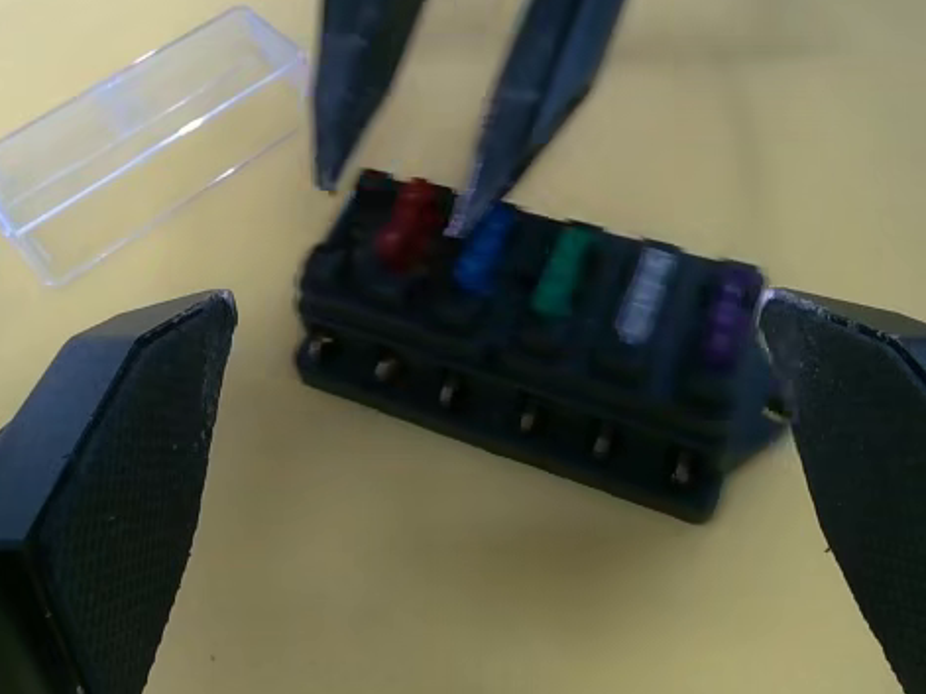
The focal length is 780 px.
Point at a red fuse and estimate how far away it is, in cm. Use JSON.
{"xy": [404, 242], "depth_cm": 16.5}
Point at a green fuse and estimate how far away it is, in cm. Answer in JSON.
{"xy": [555, 288], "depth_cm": 15.8}
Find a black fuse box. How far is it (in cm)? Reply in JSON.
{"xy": [521, 366], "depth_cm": 15.7}
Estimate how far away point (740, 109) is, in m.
0.206
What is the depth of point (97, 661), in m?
0.064
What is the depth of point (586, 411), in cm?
15.7
